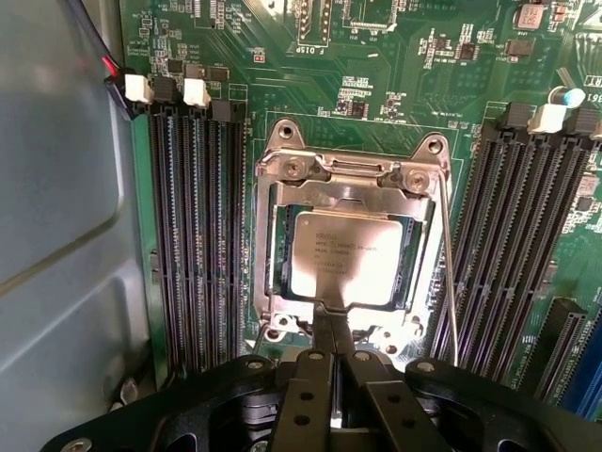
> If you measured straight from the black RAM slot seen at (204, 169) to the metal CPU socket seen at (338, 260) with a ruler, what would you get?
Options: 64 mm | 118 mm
64 mm
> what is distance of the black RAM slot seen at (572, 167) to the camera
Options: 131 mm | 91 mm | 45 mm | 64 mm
131 mm
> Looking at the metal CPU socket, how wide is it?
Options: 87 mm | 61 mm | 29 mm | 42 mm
42 mm
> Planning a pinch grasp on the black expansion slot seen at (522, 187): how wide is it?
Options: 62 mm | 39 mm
39 mm
